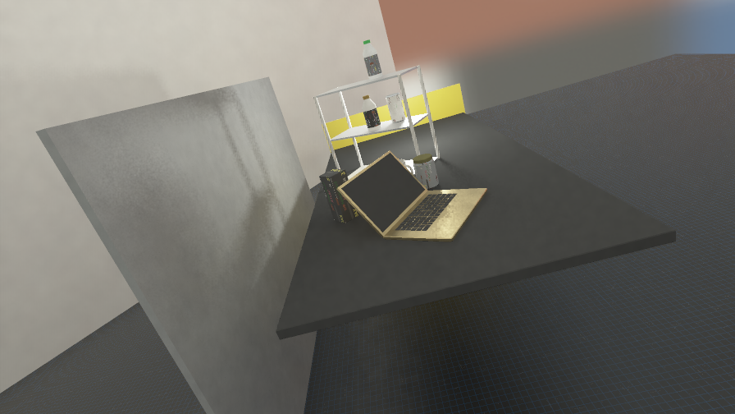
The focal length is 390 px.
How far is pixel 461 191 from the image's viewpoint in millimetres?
1347

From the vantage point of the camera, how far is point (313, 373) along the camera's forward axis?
70.23 inches

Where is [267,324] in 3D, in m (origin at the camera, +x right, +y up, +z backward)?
(-0.384, -0.450, -1.473)

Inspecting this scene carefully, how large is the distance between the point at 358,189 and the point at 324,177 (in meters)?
0.184

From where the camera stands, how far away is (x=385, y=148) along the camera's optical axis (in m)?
2.296

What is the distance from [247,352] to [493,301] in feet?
3.875

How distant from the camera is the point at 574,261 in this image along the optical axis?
871 mm

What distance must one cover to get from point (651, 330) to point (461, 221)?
97.8cm

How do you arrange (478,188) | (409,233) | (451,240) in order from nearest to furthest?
(451,240) → (409,233) → (478,188)

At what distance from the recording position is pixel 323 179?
54.78 inches

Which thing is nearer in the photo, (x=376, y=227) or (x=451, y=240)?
(x=451, y=240)

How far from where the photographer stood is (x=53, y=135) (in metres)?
0.752

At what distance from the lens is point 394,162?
56.38 inches

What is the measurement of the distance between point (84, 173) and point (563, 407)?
5.054 feet

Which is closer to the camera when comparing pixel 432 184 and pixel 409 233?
pixel 409 233

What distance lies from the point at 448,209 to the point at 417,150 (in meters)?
0.450

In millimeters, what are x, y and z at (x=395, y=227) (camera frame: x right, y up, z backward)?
(90, -67, -1232)

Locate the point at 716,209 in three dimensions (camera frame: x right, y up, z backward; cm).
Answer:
(185.3, -1.1, -204.5)

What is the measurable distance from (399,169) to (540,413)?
3.169 ft

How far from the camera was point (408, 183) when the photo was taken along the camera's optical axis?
140.7 centimetres

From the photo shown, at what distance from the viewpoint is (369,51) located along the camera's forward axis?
1.652m

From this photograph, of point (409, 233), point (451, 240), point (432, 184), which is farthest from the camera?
point (432, 184)
